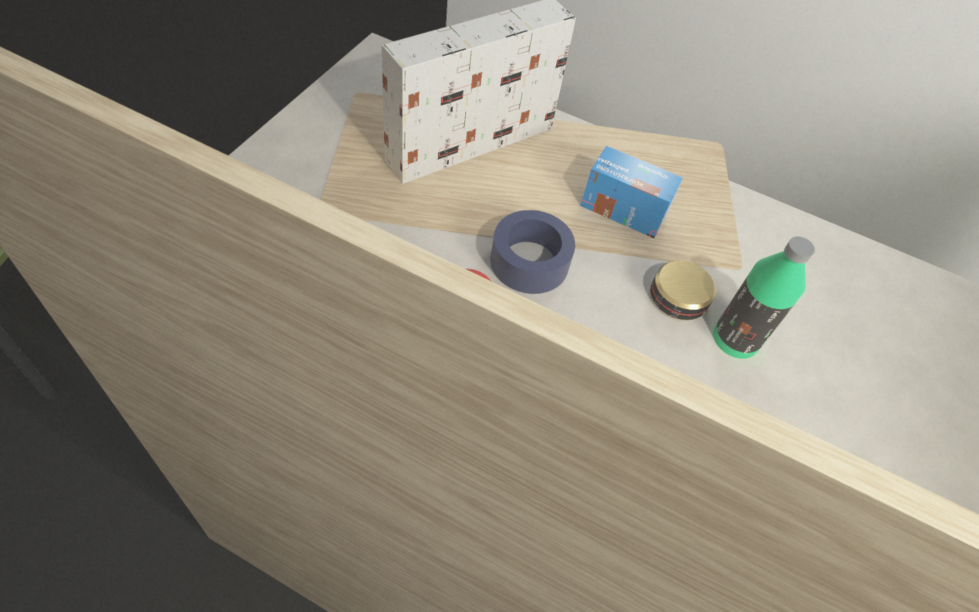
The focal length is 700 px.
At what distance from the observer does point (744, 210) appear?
1.106 metres

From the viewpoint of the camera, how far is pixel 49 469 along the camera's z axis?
169.3 centimetres

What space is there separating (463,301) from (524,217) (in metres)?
0.574

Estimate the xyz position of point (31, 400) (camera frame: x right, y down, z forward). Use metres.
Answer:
(-1.174, 0.242, 1.790)

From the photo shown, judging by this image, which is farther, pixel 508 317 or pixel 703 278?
pixel 703 278

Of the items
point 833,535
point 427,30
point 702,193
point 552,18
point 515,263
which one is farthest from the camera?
point 427,30

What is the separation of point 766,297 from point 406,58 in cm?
54.5

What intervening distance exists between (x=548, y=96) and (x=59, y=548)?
147.5 cm

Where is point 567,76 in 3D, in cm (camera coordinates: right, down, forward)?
(17.1, -50.1, 152.0)

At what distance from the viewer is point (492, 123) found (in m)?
1.074

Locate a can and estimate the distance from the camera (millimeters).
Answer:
(682,290), 952 millimeters

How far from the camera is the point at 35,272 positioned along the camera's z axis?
796mm

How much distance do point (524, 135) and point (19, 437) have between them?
148.6 cm

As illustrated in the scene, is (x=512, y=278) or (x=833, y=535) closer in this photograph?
(x=833, y=535)

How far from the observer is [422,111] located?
3.188 feet

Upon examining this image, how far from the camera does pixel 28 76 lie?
0.495m

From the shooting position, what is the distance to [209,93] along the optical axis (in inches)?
99.98

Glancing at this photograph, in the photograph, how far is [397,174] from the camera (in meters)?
1.064
